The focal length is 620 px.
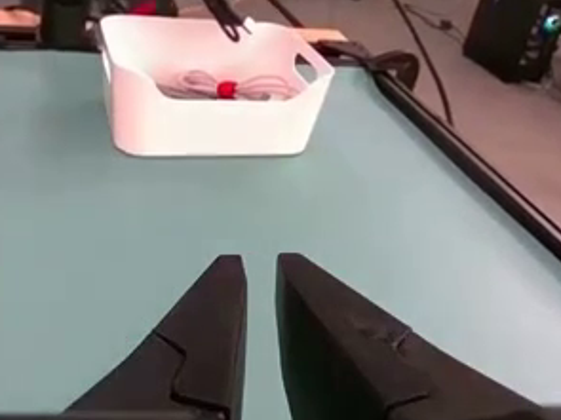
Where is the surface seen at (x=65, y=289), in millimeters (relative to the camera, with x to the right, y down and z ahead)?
(-131, 49, 368)

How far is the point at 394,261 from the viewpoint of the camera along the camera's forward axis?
461mm

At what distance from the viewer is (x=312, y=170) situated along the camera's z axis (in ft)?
1.819

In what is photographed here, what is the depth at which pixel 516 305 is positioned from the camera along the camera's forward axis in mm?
446

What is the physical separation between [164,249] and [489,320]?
220 millimetres

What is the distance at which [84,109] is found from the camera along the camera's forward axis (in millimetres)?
568

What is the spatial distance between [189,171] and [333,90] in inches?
10.83

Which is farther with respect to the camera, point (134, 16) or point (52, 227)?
point (134, 16)

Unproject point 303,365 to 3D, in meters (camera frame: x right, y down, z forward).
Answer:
(0.003, 0.022, 0.089)

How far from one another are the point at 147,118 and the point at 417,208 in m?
0.237

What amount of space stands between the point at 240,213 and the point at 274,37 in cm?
24.1

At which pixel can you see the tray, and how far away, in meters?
[217,86], 0.612 meters

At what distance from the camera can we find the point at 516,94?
3482 mm

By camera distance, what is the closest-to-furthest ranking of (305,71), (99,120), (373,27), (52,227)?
(52,227) → (99,120) → (305,71) → (373,27)

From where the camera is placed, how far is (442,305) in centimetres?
42.9

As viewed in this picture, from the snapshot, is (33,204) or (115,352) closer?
(115,352)

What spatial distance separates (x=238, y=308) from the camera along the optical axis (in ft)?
0.275

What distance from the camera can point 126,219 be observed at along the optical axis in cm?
43.7
